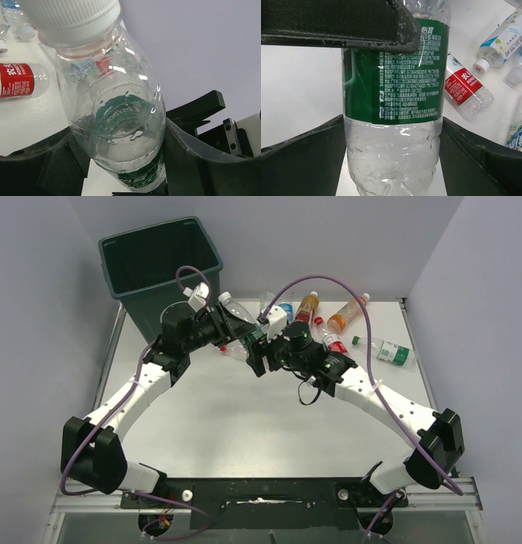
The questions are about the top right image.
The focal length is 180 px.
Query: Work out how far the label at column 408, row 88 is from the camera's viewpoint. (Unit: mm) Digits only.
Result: 91
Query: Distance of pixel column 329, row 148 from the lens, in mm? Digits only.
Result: 107
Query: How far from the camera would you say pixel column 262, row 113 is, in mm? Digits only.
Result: 419
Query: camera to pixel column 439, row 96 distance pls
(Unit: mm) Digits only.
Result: 102
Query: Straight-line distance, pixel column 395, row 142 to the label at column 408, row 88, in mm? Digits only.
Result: 32
